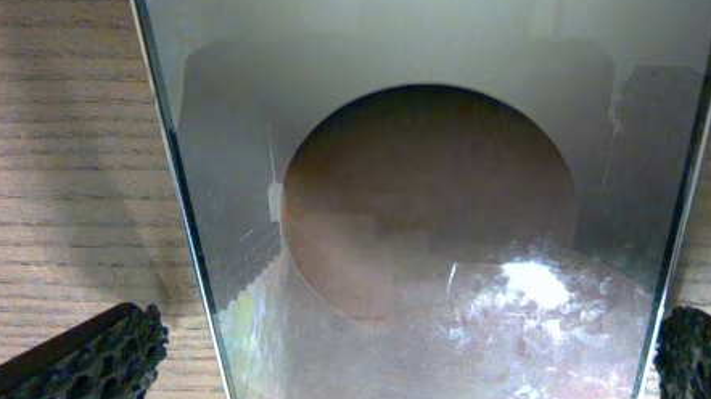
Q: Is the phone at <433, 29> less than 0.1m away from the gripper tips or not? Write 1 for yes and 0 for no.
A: 1
